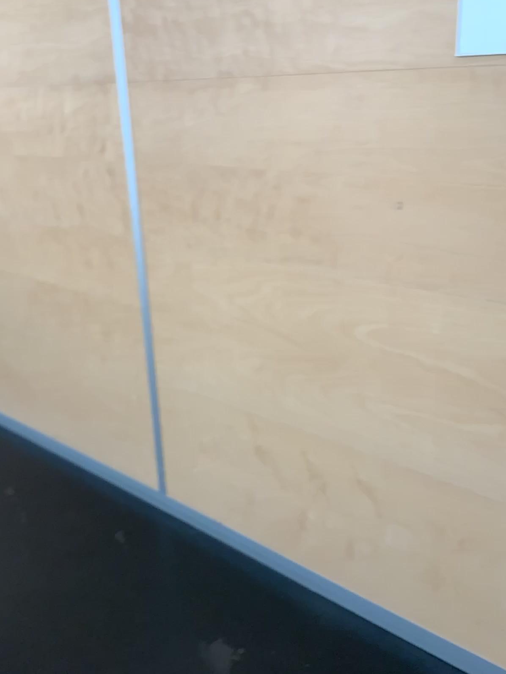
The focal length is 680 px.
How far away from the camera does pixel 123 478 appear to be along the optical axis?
2.66m

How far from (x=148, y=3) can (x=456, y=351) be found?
1245mm

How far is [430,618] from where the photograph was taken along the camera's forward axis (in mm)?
1903

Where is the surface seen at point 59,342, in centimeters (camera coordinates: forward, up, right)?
(265, -2, -75)

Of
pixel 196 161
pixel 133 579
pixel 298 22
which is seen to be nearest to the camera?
pixel 298 22

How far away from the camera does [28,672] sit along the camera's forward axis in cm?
193

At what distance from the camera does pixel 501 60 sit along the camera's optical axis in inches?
52.0

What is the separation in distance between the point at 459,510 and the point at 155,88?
141 cm

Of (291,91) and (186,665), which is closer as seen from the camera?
(291,91)

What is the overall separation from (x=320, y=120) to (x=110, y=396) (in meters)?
1.37

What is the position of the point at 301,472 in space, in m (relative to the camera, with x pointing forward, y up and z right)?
(2.03, -0.40, 0.14)

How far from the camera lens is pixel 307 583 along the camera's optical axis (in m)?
2.16

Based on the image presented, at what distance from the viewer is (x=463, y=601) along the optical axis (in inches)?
71.2

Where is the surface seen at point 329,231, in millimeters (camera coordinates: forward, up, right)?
(1715, 267, 193)

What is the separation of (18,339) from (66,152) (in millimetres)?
922

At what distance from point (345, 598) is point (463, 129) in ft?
4.60

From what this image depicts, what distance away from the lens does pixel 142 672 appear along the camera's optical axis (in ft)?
6.30

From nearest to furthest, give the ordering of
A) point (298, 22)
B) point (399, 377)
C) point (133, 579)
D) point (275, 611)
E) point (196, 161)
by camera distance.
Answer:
point (298, 22) < point (399, 377) < point (196, 161) < point (275, 611) < point (133, 579)

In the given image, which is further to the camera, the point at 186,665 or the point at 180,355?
the point at 180,355

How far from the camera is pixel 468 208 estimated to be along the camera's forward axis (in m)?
1.46

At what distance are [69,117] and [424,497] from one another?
1.59m

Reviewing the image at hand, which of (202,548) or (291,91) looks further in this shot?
(202,548)

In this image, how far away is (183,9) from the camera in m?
1.78
